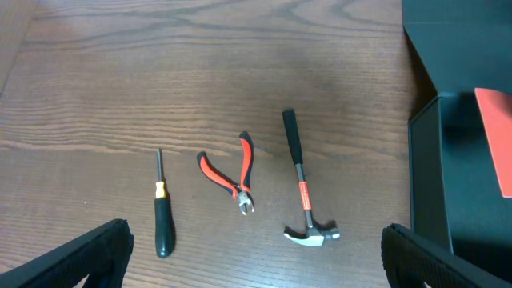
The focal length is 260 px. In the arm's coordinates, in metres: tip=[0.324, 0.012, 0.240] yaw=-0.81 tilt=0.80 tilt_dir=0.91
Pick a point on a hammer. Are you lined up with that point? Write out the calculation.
Hammer: pixel (318, 233)
Going straight down, the gripper lands at: (284, 234)
Error right in the image ≈ 0.042 m
Error up in the image ≈ 0.002 m
Image right, in the arm's axes = (cos(yaw), sin(yaw)) = (cos(-0.81), sin(-0.81)) = (0.689, -0.724)
Image up, in the arm's axes = (-sin(yaw), cos(yaw)) = (0.724, 0.689)
Move = error right × image right + error up × image up = 0.042 × (0.689, -0.724) + 0.002 × (0.724, 0.689) = (0.030, -0.029) m
Goal = tip + move = (0.324, 0.012) + (0.030, -0.029) = (0.354, -0.017) m
Distance to move = √(0.030² + (-0.029)²) = 0.042 m
Lined up (within 0.02 m)? 0.042 ≥ 0.02, so no
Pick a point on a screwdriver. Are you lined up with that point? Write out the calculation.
Screwdriver: pixel (164, 229)
Going straight down, the gripper lands at: (284, 234)
Error right in the image ≈ -0.157 m
Error up in the image ≈ 0.005 m
Image right, in the arm's axes = (cos(yaw), sin(yaw)) = (cos(-0.81), sin(-0.81)) = (0.689, -0.724)
Image up, in the arm's axes = (-sin(yaw), cos(yaw)) = (0.724, 0.689)
Move = error right × image right + error up × image up = -0.157 × (0.689, -0.724) + 0.005 × (0.724, 0.689) = (-0.105, 0.117) m
Goal = tip + move = (0.324, 0.012) + (-0.105, 0.117) = (0.219, 0.129) m
Distance to move = √((-0.105)² + 0.117²) = 0.157 m
Lined up (within 0.02 m)? 0.157 ≥ 0.02, so no
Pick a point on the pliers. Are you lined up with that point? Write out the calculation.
Pliers: pixel (238, 190)
Going straight down, the gripper lands at: (284, 234)
Error right in the image ≈ -0.060 m
Error up in the image ≈ 0.056 m
Image right, in the arm's axes = (cos(yaw), sin(yaw)) = (cos(-0.81), sin(-0.81)) = (0.689, -0.724)
Image up, in the arm's axes = (-sin(yaw), cos(yaw)) = (0.724, 0.689)
Move = error right × image right + error up × image up = -0.060 × (0.689, -0.724) + 0.056 × (0.724, 0.689) = (-0.001, 0.082) m
Goal = tip + move = (0.324, 0.012) + (-0.001, 0.082) = (0.323, 0.094) m
Distance to move = √((-0.001)² + 0.082²) = 0.082 m
Lined up (within 0.02 m)? 0.082 ≥ 0.02, so no
